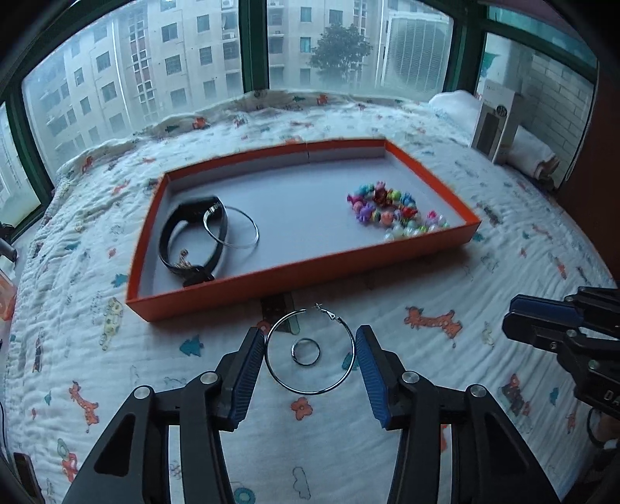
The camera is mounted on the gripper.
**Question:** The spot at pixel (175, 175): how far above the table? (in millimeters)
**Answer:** 18 millimetres.

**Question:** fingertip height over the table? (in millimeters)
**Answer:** 22 millimetres.

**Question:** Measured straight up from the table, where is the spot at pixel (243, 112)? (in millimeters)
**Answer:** 20 millimetres.

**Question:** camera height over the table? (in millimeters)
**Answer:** 147 millimetres.

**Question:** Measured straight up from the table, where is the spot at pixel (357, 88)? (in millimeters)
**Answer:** 43 millimetres.

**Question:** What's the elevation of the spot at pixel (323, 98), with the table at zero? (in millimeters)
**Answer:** 24 millimetres.

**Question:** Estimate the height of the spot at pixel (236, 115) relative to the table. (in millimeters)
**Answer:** 19 millimetres.

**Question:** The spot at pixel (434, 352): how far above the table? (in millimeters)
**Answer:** 0 millimetres.

